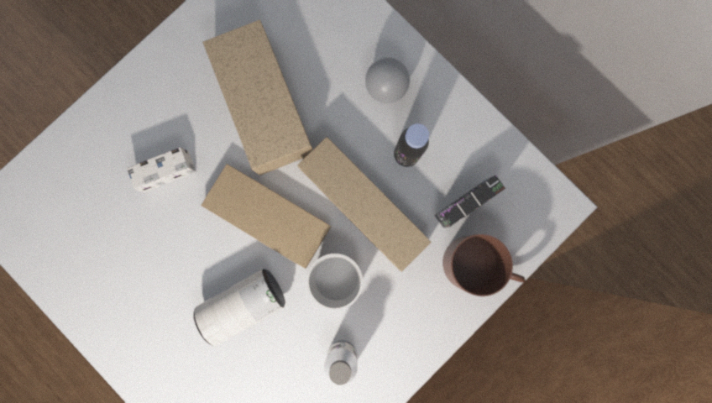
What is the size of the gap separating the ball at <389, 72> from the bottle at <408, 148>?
57 millimeters

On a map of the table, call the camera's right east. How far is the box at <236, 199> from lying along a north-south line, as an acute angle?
59 degrees

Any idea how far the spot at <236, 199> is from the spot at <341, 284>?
209 millimeters

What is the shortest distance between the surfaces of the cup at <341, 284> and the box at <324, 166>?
40 millimeters

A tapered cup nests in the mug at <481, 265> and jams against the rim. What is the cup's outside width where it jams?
84 millimeters

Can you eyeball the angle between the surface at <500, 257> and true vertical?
1 degree

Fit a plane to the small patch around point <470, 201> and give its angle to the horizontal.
0 degrees

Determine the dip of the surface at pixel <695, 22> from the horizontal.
90 degrees

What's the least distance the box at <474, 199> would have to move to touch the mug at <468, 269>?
24 millimeters

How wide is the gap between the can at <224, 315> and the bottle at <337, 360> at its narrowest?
92 millimeters

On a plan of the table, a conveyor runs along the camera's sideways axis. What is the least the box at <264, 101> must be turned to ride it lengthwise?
68 degrees

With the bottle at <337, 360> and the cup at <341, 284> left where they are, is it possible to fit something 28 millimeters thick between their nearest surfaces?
yes

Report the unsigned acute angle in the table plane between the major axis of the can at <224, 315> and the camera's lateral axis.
29 degrees

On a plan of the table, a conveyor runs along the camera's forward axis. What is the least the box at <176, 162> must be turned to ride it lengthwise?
68 degrees

